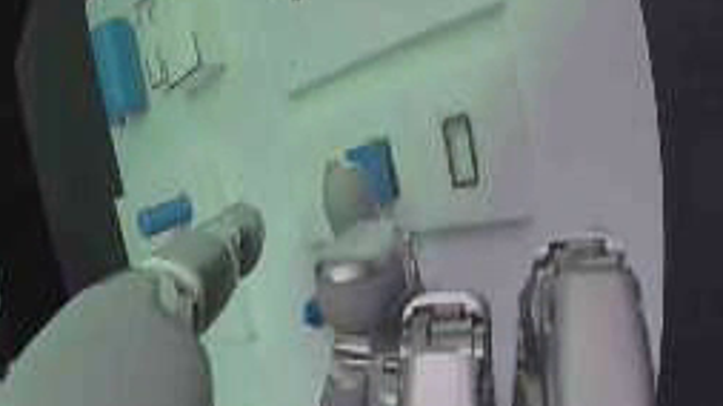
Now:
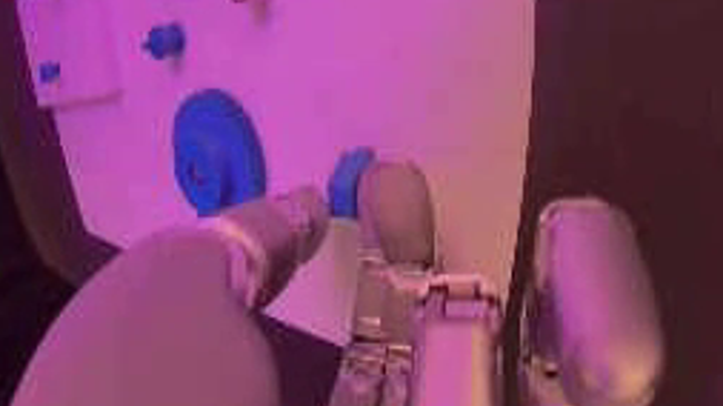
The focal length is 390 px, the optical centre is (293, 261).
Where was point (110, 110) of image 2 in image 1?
[241, 356]
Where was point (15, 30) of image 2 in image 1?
[112, 251]
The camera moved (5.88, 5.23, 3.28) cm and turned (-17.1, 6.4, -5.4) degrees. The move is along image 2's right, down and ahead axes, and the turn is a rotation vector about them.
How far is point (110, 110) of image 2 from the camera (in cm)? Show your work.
Match in image 1: (241, 356)
Lens distortion: too large to triangulate
Estimated depth ≈ 25.3 cm
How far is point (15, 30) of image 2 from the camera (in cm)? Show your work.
Match in image 1: (112, 251)
Lens distortion: too large to triangulate
Estimated depth ≈ 31.8 cm
